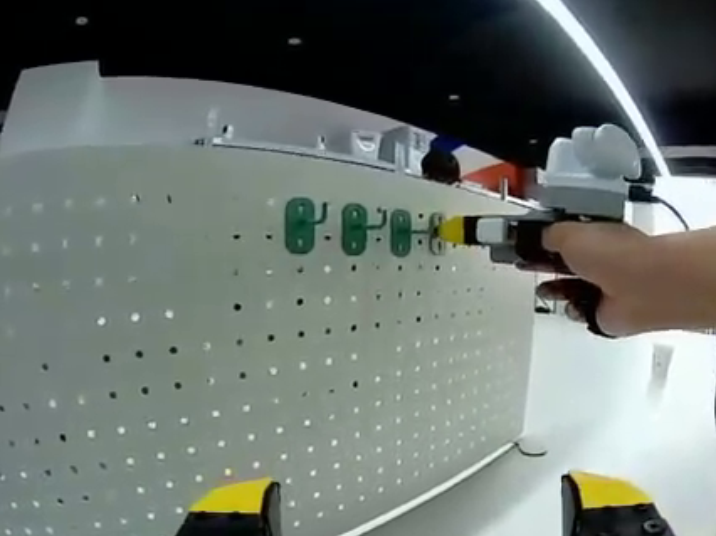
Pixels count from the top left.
Prompt: What depth does the camera see the white pegboard panel at (179, 362) at, in inches?
Response: 8.9

Prompt: What depth does the camera see the spot at (315, 471) at, in inches?
Response: 11.2

Prompt: What depth does the camera see the spot at (365, 496) at, in inches?
Response: 12.4

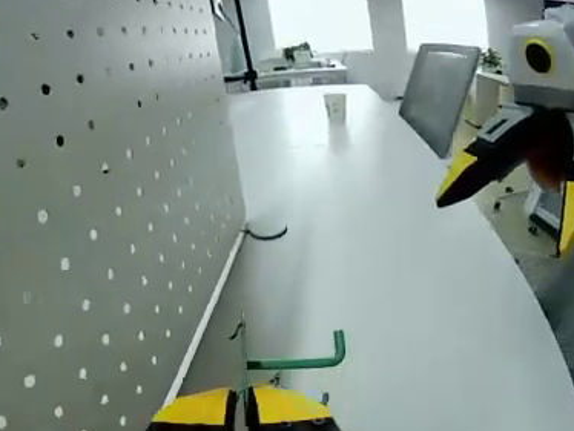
Prompt: What depth does the camera see the spot at (281, 276) at, in inches?
Response: 13.6

Prompt: What depth does the camera see the spot at (109, 422) at, in inches?
Response: 5.4

Prompt: What depth does the camera see the spot at (312, 25) at, in inches?
Response: 184.0

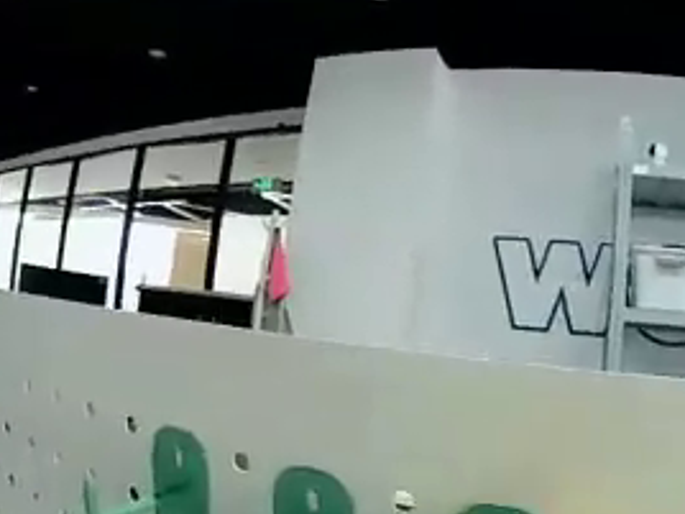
Prompt: What depth does the camera see the spot at (14, 282) at, in inches?
Response: 195.8

Prompt: What depth does the camera see the spot at (192, 172) at, in inches?
Response: 164.0

Prompt: What depth does the camera see the spot at (576, 131) at, in inches?
Response: 97.8

